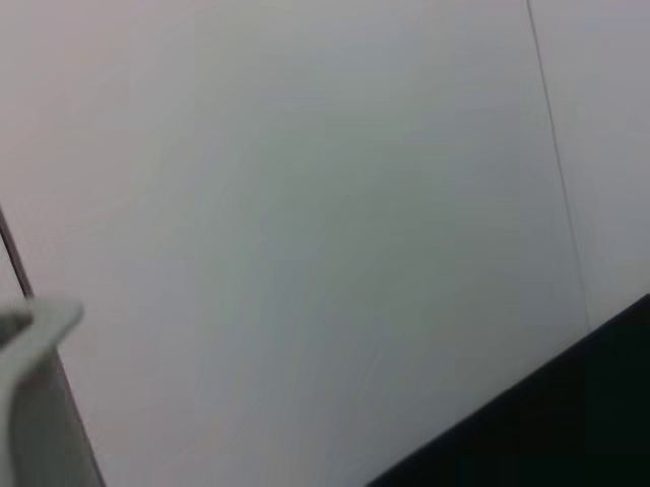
d(the surface at (144, 415), the surface at (206, 328)): 2.2 inches
d(the surface at (358, 336), the surface at (611, 45)): 11.8 inches
d(the surface at (590, 106), the surface at (386, 255)): 8.3 inches
distance camera to the surface at (611, 45): 18.6 inches
nearer of the surface at (144, 415) and the surface at (386, 255): the surface at (144, 415)
the surface at (334, 264) range from camera: 14.8 inches
